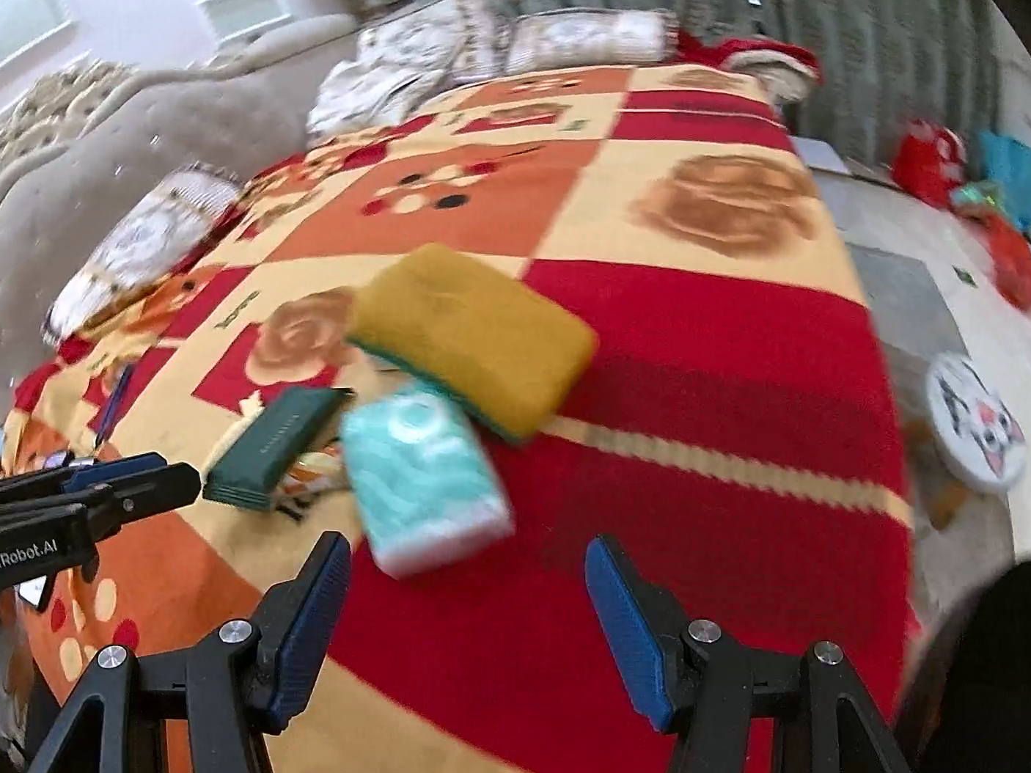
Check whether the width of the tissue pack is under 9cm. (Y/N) Y
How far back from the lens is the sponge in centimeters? 18.6
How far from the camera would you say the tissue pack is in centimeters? 16.7
